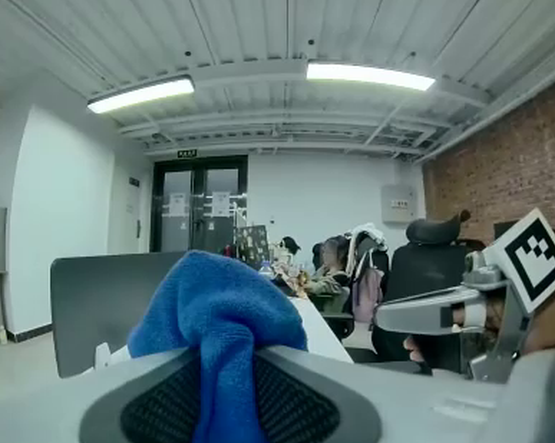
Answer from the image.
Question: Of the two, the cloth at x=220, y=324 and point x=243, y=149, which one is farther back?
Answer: point x=243, y=149

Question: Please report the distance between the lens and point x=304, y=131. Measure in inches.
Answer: about 135.3 inches

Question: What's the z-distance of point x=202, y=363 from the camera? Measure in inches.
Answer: about 2.9 inches

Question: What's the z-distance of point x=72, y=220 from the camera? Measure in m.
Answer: about 1.786 meters

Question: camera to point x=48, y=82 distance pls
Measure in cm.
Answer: about 130.4 centimeters

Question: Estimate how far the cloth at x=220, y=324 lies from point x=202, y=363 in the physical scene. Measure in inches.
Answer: about 0.7 inches

